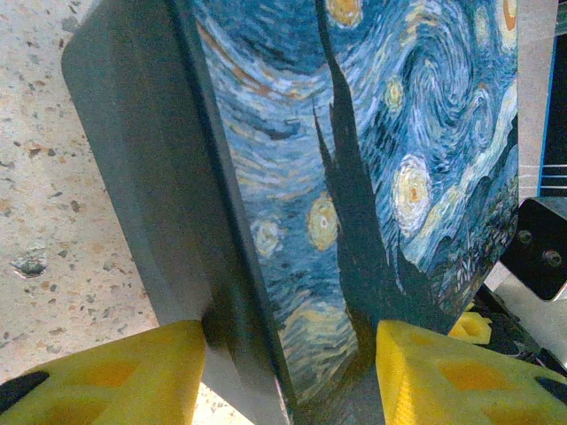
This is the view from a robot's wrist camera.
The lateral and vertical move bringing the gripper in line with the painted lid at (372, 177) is 2.0cm to the right and 4.2cm up.
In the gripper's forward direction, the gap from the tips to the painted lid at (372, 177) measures 1.1cm.
